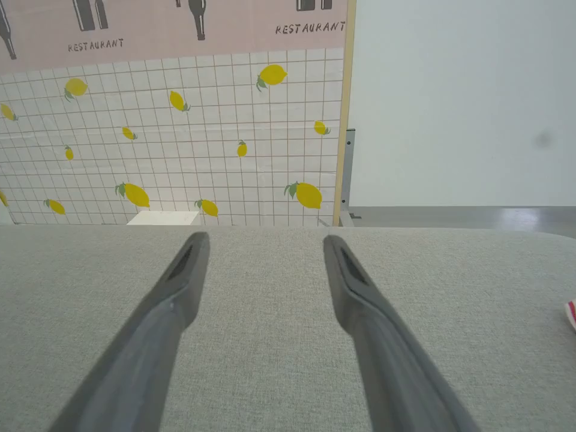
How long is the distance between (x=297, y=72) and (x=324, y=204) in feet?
1.320

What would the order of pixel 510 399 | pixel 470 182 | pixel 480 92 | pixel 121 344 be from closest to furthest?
1. pixel 121 344
2. pixel 510 399
3. pixel 480 92
4. pixel 470 182

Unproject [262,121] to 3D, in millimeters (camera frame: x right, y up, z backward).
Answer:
(-73, 276, -861)

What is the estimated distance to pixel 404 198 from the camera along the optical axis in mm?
1134

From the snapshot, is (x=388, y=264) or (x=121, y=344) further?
(x=388, y=264)

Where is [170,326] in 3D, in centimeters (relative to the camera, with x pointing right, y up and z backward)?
(-3.0, -2.9, -7.4)

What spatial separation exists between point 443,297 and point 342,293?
0.274 m

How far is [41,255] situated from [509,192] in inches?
52.94

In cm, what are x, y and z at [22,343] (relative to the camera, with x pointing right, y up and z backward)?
(-24.7, -12.0, -24.6)

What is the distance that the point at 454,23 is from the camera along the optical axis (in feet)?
2.891

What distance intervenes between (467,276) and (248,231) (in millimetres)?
279

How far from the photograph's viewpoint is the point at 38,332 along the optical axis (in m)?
0.258

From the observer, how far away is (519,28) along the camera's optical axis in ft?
2.895

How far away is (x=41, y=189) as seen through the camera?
3.234 ft

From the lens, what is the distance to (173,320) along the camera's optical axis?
0.250 ft

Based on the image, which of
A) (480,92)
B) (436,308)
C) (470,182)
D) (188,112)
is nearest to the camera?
(436,308)

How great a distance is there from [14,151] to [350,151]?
1171 mm

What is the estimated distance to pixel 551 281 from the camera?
348 mm

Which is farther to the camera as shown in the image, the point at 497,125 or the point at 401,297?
the point at 497,125

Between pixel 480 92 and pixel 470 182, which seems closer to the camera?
pixel 480 92

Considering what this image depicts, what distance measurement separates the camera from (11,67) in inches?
31.08

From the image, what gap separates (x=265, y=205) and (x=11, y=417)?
0.822 meters

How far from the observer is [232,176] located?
0.939 meters
